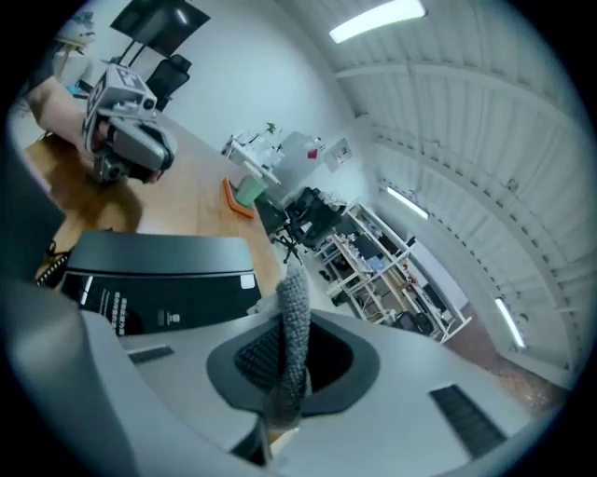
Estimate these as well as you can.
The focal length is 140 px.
Pixel [262, 279] and the cloth seen at [292, 312]: distance? Answer in metres. Tell me briefly.
I get 0.232 m.
What margin of depth does pixel [262, 279] have over the cloth seen at [292, 312]? Answer in metres. Tell me briefly.
Depth difference is 0.215 m.
Compared with pixel [338, 156], is pixel [309, 223] farther from the camera?
No.
Camera-to-pixel [418, 219] range? Answer in metres. Tell me briefly.
Close to 3.120 m.
What distance is pixel [193, 215] from the camera at? Answer in metres. Tell me briefly.
That's 0.243 m.
